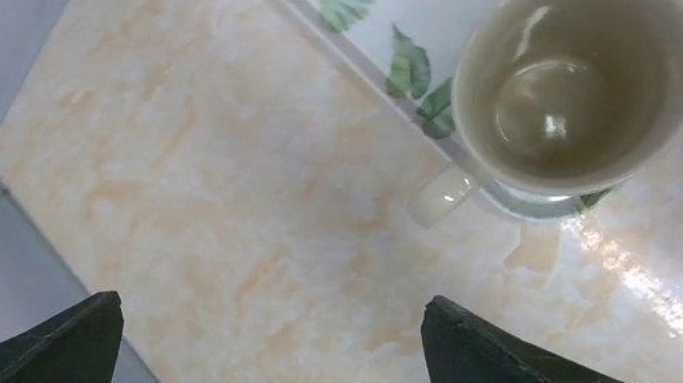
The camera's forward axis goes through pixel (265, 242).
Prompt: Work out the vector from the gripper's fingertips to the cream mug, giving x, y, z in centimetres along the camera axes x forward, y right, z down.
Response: (18.0, 19.3, -11.4)

